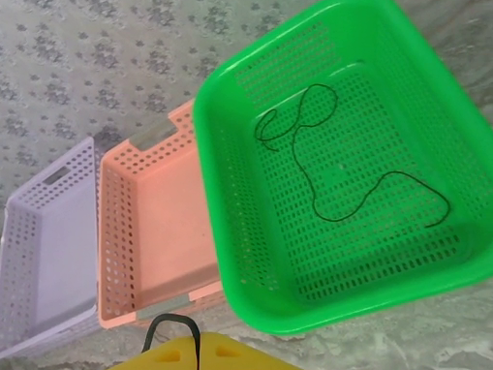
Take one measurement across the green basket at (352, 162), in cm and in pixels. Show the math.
Real span ≈ 26.9 cm
Opposite edges: (206, 193), (481, 117)
Span in pixels = sqrt((481 - 206)^2 + (193 - 117)^2) = 285 px
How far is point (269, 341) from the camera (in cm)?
44.0
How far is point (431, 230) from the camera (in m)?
0.38
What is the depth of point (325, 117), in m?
0.51
